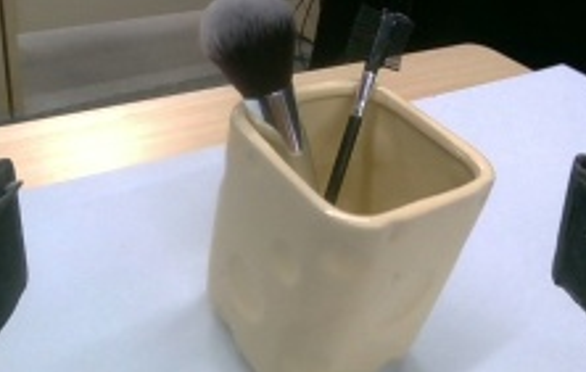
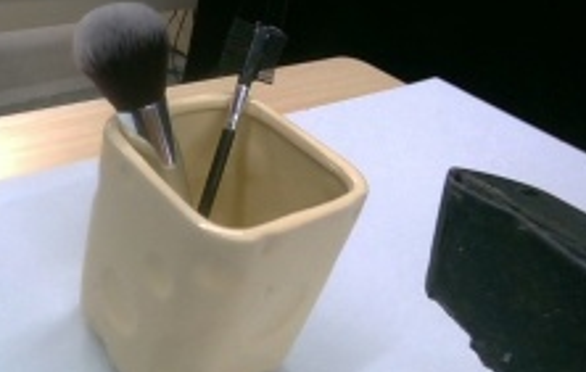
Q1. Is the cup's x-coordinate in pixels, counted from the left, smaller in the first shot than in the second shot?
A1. no

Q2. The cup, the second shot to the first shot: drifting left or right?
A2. right

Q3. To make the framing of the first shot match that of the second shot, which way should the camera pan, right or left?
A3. right

